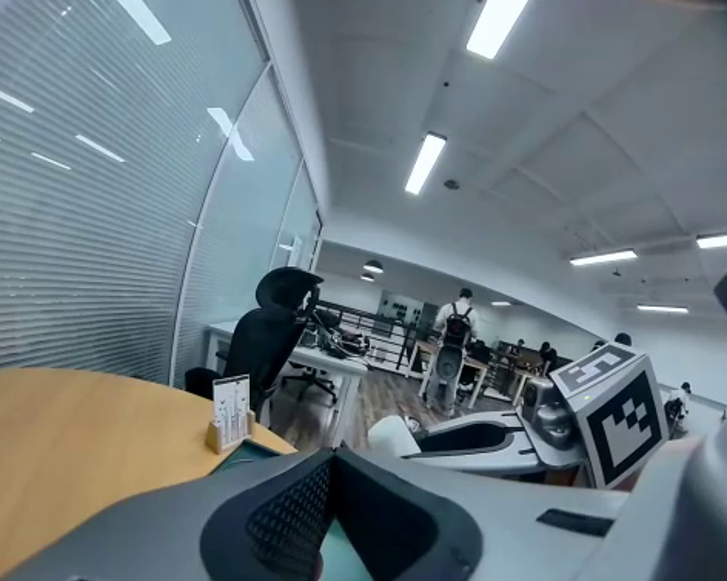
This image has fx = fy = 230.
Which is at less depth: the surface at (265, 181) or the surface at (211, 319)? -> surface at (211, 319)
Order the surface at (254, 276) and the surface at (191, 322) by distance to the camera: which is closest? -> surface at (191, 322)
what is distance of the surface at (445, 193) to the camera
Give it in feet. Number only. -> 13.8
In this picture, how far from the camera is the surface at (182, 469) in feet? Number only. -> 0.8
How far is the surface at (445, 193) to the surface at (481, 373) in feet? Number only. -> 10.8
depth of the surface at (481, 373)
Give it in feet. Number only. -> 11.8
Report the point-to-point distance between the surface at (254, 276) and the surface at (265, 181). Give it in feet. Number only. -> 2.6
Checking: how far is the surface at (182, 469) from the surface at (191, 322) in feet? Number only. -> 3.5
